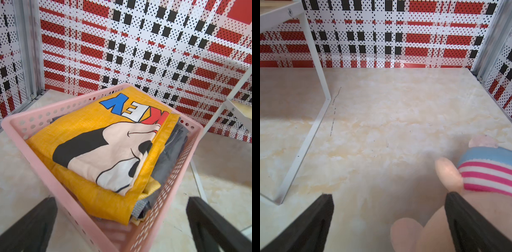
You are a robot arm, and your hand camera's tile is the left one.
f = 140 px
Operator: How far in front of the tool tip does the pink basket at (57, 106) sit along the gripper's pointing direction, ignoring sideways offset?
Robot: 202 millimeters
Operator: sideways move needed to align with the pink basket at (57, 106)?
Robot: 126 millimeters left
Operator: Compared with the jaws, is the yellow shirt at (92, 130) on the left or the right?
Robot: left
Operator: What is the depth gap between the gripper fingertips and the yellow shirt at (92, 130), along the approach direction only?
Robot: 168 millimeters
